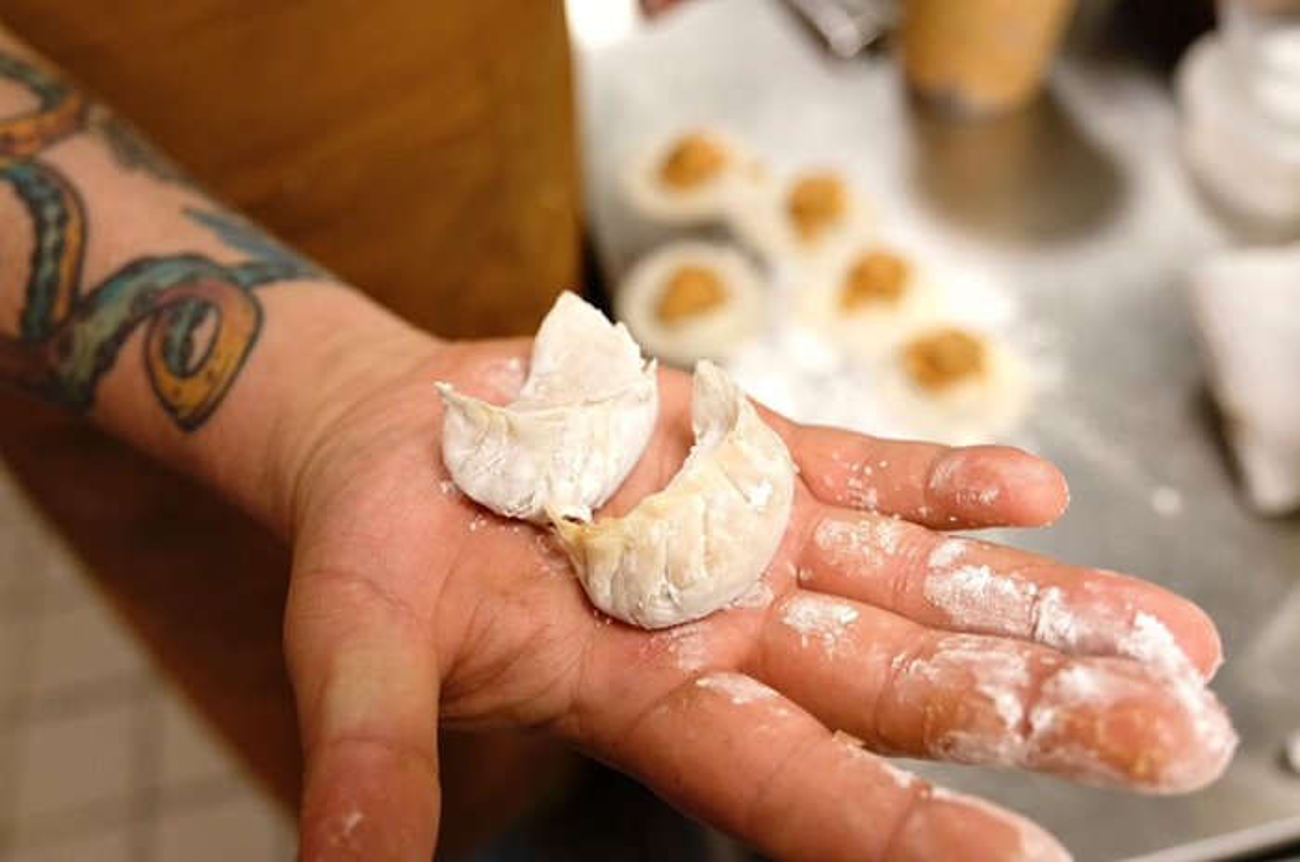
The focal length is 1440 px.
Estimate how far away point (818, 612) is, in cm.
30.4
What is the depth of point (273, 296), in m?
0.363
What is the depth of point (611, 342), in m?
0.342
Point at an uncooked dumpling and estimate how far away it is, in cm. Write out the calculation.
Position in the image: (691, 519)
Edges: (610, 613), (769, 428)
Span in pixels = √((769 - 610)² + (613 - 428)²) = 244 px
Physical span ≈ 5.2 cm
Depth = focal length × physical span / span in pixels = 1440 × 5.2 / 244 = 30.7 cm
